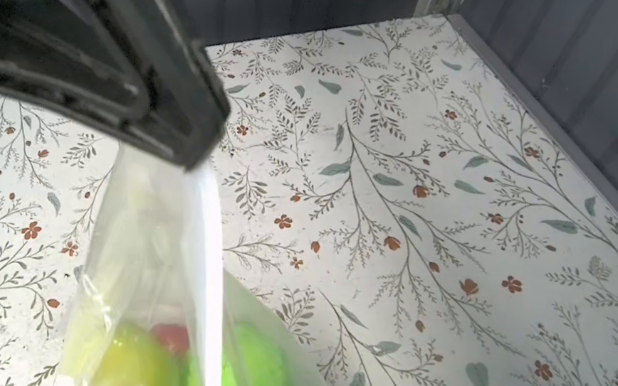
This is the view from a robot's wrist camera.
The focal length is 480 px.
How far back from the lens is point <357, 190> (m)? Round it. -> about 0.52 m
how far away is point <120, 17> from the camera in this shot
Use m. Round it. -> about 0.08 m
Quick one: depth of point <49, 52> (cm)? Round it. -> about 10 cm
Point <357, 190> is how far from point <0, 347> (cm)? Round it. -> about 37 cm
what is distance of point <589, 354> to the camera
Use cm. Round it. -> about 45 cm
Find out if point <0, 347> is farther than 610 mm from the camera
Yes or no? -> no
